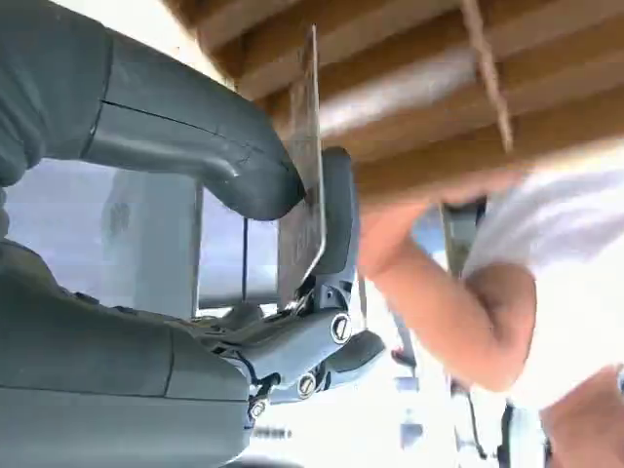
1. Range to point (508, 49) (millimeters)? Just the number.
164
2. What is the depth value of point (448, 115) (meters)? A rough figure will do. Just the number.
0.19
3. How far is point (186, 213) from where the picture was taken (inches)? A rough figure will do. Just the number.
55
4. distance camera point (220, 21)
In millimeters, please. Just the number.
166
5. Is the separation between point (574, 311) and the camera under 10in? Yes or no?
no
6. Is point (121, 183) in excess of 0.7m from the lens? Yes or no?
yes
